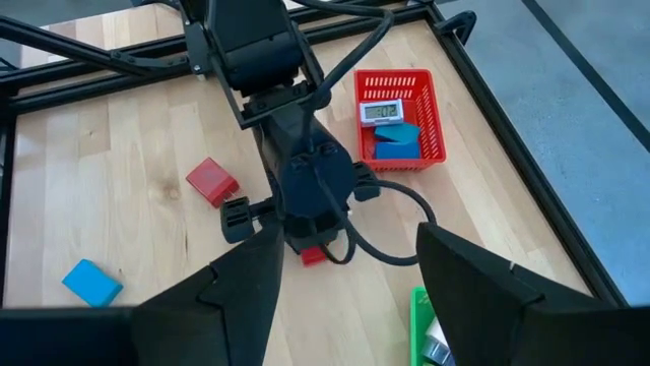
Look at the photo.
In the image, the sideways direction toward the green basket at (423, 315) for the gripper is right.
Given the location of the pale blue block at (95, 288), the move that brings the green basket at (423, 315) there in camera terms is 39.7 centimetres left, 2.5 centimetres up and 1.8 centimetres forward.
